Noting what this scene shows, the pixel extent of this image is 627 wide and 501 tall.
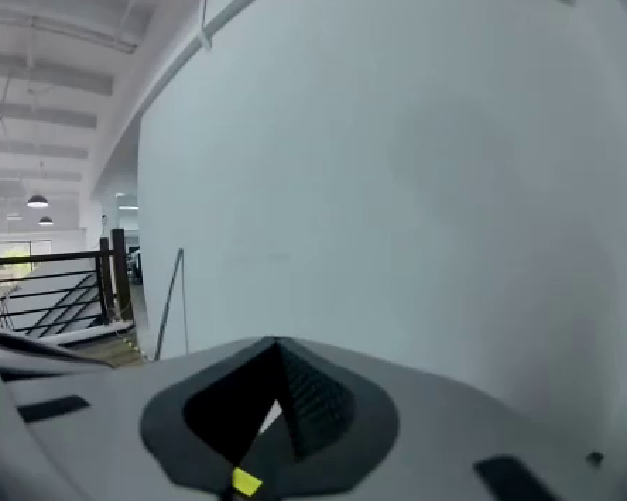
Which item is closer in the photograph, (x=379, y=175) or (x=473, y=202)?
(x=473, y=202)

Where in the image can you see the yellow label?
(246,480)

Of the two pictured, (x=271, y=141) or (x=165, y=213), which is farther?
(x=165, y=213)

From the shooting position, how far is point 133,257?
4.100m

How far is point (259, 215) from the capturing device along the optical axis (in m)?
0.674

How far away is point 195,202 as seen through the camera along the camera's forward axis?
0.850 m

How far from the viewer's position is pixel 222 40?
69.1 cm

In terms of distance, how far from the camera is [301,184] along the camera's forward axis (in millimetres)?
587

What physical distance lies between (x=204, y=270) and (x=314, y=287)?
543 millimetres

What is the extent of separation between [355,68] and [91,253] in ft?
9.069

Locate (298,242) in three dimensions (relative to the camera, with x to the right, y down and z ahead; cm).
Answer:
(-4.2, -2.4, 61.1)

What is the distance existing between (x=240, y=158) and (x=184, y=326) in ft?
3.068

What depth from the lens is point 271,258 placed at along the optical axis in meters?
0.665

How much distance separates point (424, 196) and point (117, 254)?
108.86 inches

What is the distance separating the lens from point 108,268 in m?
2.055

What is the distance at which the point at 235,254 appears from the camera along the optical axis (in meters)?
0.748

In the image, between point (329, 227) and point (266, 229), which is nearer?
point (329, 227)

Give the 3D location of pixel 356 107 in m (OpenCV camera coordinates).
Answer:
(0.122, -0.363, 0.482)
